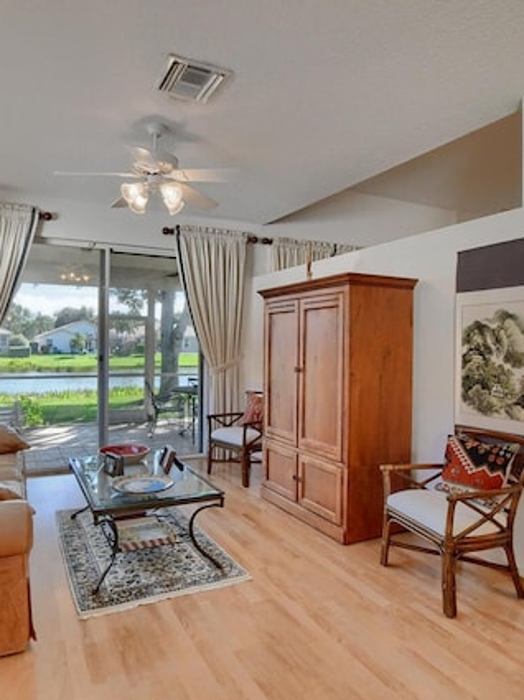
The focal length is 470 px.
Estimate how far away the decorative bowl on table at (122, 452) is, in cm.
333.8
